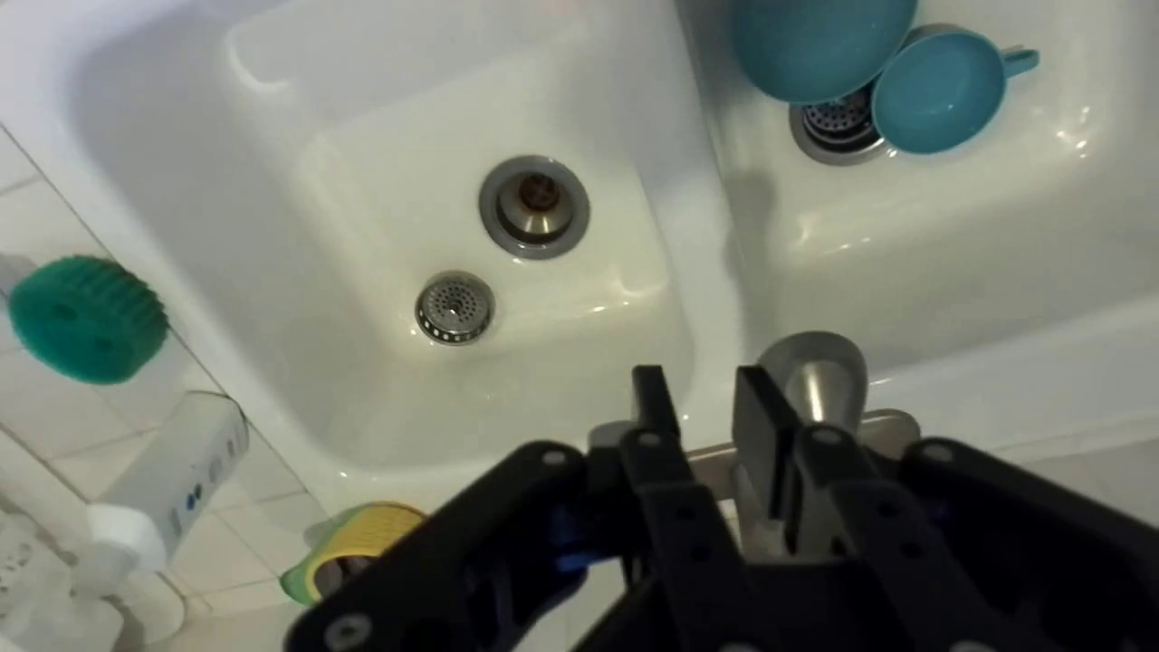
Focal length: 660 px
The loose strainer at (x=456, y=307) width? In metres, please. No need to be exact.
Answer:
Something like 0.08 metres.
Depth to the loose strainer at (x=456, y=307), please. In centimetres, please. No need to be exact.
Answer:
I'd estimate 73 centimetres.
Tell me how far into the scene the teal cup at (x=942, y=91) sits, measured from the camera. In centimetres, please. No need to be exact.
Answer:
Approximately 57 centimetres.
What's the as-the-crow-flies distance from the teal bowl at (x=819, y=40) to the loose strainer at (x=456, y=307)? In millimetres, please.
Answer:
Straight line: 437 millimetres.
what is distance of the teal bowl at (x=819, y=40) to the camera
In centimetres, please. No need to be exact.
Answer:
It's about 54 centimetres away.
